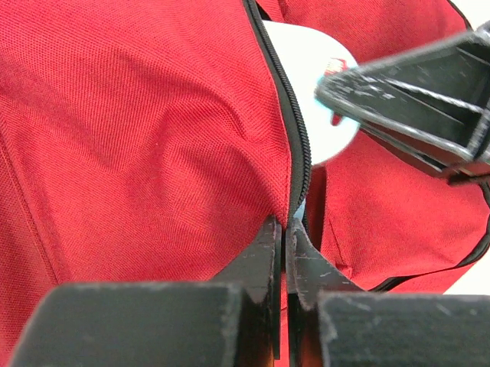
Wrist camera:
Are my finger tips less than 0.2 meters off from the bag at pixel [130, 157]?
yes
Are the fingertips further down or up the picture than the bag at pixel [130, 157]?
down
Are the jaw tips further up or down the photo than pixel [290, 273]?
up
